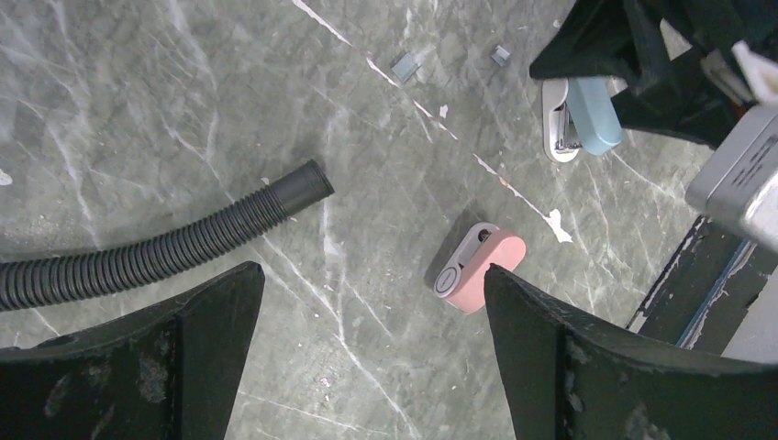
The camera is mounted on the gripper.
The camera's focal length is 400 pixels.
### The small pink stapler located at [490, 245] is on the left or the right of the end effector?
right

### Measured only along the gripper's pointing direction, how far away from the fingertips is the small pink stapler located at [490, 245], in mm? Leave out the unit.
74

